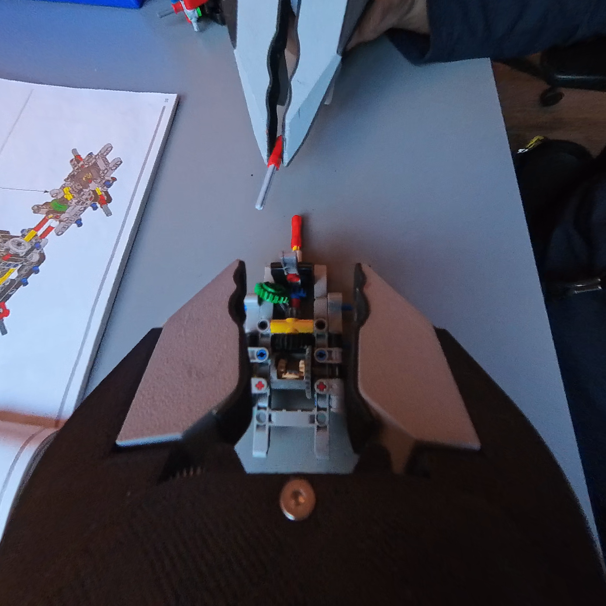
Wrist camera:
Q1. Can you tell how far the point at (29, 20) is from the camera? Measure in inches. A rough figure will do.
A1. approx. 11 in

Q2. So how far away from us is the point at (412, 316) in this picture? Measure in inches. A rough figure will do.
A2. approx. 4 in

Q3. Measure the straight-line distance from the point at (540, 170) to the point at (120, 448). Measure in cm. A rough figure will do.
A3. approx. 42 cm

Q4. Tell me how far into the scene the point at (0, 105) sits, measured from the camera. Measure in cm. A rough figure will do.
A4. approx. 24 cm

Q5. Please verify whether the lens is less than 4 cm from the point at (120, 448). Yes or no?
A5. no

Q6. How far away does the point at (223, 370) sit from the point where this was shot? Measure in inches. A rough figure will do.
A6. approx. 3 in

